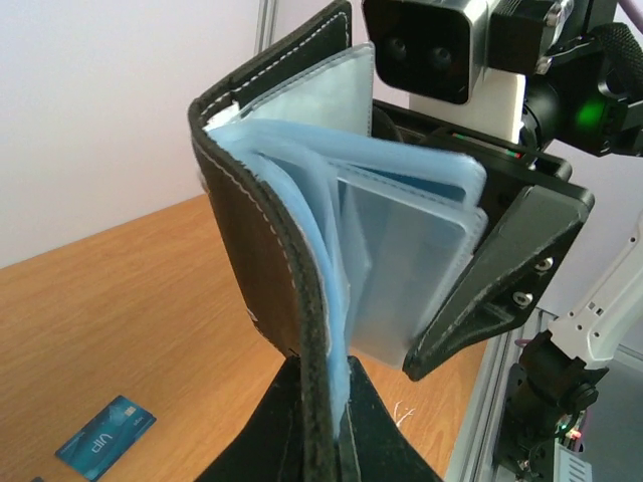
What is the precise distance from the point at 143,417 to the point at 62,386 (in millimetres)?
109

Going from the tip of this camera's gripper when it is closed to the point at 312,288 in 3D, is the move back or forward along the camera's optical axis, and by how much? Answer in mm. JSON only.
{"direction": "back", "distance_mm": 18}

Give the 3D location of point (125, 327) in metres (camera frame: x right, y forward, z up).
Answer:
(-0.279, 0.564, -0.130)

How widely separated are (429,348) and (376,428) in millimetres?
66

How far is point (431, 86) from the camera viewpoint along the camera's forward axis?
15.3cm

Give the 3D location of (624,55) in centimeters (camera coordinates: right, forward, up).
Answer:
(15.6, 19.9, 9.3)

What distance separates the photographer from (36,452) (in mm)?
408

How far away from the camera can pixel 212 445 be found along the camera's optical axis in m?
0.449

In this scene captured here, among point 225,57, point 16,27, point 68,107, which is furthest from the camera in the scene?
point 225,57

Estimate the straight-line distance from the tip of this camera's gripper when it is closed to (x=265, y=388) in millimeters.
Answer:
470

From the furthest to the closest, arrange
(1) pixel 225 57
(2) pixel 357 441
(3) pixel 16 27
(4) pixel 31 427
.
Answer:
(1) pixel 225 57 → (3) pixel 16 27 → (4) pixel 31 427 → (2) pixel 357 441

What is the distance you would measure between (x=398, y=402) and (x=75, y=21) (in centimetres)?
71.3

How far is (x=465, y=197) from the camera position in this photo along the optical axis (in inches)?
3.45

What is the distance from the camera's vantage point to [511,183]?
0.494 feet

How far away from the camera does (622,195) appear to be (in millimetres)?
672

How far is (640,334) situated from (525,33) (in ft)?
2.794

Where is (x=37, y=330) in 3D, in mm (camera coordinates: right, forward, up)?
(-382, 530, -126)

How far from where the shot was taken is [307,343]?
2.86 inches

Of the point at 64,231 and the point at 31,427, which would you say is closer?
the point at 31,427

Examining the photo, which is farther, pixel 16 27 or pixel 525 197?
pixel 16 27

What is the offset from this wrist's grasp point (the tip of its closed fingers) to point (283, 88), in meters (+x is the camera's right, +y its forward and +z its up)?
(-0.011, 0.017, 0.077)

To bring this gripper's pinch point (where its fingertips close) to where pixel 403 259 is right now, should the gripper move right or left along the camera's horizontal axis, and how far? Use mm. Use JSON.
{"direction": "right", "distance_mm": 22}

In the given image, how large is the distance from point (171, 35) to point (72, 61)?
0.617ft

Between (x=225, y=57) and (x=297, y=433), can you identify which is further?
(x=225, y=57)

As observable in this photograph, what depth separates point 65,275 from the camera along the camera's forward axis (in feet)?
2.059

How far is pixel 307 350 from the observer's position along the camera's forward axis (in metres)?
0.072

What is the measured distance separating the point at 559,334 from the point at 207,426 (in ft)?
1.462
